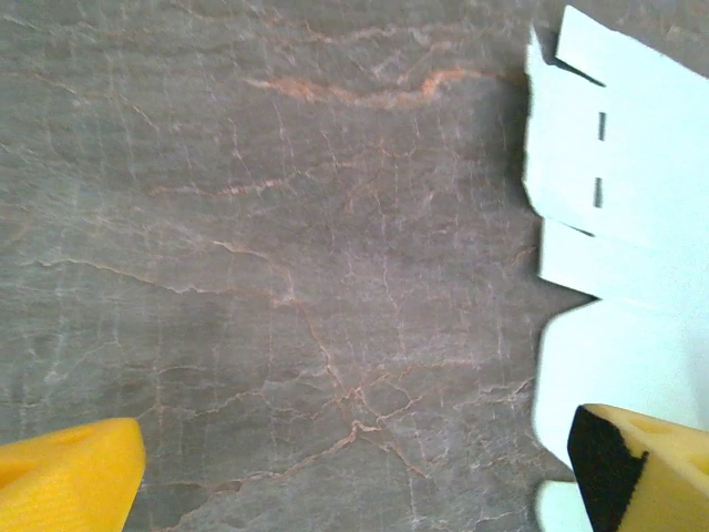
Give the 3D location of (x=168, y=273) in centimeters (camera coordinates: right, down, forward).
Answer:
(-7.5, 0.3, 18.1)

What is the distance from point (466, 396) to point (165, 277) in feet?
0.51

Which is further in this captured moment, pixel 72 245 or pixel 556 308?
pixel 556 308

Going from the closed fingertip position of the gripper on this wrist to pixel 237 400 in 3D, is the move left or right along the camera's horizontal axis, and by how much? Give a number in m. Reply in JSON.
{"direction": "left", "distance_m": 0.048}

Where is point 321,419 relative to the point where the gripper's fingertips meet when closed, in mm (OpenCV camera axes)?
(-13, 33, 100)

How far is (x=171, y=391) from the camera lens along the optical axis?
6.91 inches

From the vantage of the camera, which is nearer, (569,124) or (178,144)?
(178,144)

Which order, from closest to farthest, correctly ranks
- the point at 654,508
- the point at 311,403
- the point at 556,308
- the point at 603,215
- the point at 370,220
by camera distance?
the point at 654,508, the point at 311,403, the point at 370,220, the point at 556,308, the point at 603,215

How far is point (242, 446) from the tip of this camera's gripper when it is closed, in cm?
10.7

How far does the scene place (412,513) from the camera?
0.664 ft

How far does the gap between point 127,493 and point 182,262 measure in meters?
0.11

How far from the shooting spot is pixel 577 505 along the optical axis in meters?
0.23

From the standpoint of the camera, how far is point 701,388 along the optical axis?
27.7 centimetres

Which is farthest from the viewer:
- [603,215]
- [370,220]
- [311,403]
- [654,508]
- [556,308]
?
[603,215]

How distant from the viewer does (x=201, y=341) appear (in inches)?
7.16

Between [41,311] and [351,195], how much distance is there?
138 millimetres

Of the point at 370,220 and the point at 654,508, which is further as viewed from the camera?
the point at 370,220

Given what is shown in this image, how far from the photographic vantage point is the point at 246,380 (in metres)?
0.19

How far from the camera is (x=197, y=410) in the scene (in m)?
0.18

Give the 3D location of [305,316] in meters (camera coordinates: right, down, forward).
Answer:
(-0.020, 0.022, 0.198)

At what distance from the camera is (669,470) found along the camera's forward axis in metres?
0.07

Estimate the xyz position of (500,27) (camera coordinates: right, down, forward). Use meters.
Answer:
(0.091, -0.144, 0.260)

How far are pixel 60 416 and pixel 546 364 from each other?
23.0 centimetres

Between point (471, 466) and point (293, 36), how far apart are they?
23.1cm

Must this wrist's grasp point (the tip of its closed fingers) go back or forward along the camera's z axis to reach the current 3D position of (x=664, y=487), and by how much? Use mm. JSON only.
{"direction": "back", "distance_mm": 27}

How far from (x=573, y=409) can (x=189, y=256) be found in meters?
0.22

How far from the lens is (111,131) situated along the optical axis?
7.12 inches
